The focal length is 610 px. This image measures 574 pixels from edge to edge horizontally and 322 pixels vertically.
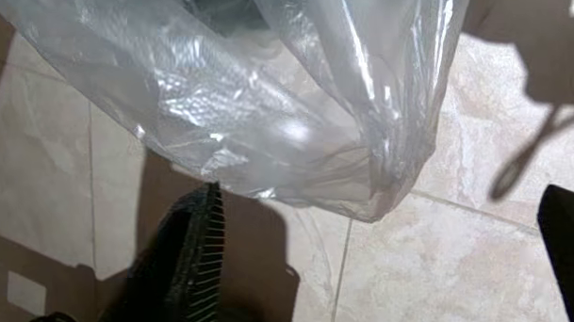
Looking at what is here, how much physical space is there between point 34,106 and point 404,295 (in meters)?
0.453

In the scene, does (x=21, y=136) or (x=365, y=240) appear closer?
(x=365, y=240)

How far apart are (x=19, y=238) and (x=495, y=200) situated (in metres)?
0.596

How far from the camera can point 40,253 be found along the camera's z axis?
2.555 feet

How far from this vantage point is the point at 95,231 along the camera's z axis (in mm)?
718

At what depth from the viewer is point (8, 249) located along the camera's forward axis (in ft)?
2.651

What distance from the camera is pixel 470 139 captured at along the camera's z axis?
472mm

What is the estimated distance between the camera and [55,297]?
2.601ft

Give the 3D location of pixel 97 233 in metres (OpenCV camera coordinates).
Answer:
(-0.216, 0.085, 0.717)

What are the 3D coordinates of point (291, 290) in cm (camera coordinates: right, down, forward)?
(0.5, 13.0, 60.3)

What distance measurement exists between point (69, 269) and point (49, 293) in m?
0.063

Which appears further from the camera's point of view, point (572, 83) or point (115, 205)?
point (115, 205)

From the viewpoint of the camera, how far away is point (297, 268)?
0.591 m

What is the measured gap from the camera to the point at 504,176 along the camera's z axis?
0.467m

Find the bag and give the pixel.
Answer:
(300,139)

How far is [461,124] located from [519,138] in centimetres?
4.6

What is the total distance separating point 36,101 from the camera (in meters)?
0.700

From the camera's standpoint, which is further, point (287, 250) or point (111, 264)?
point (111, 264)
